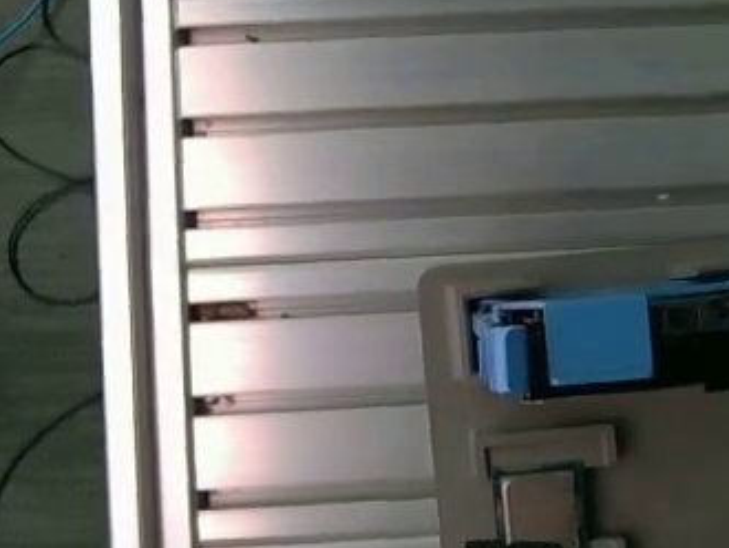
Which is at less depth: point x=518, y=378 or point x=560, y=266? point x=518, y=378
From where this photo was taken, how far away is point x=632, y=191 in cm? 37.3 centimeters
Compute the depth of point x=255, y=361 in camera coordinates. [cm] 38.4 centimeters
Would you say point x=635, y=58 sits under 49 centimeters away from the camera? yes
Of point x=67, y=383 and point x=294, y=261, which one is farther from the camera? point x=67, y=383
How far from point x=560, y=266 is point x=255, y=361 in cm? 13.7 centimeters
